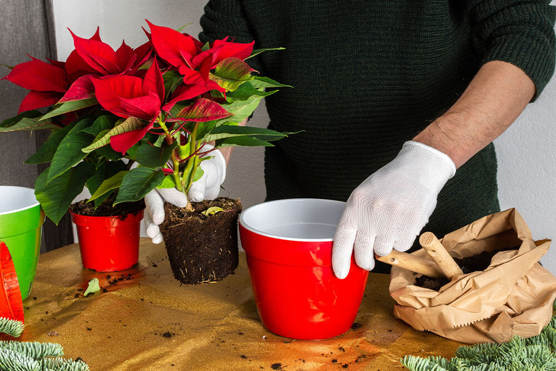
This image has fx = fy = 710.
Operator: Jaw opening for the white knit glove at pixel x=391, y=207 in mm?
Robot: around 99 millimeters
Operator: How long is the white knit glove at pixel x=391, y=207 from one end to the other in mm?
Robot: around 212 millimeters
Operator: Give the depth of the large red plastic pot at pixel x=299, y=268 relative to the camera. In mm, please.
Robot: around 886 millimeters
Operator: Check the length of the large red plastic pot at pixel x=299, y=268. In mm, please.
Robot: around 188 millimeters
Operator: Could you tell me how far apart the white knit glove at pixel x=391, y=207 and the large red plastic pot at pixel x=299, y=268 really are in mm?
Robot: around 151 millimeters
